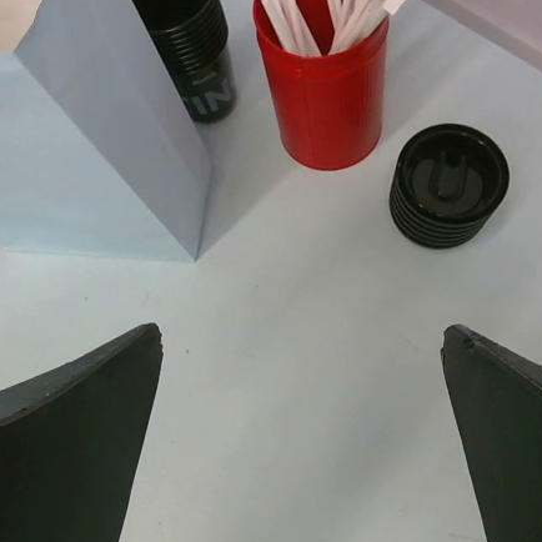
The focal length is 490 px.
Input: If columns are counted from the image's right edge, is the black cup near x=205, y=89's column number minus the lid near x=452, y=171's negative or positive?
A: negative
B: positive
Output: B
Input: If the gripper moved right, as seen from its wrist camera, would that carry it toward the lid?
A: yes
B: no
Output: A
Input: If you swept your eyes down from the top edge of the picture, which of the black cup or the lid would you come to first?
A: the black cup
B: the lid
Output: A
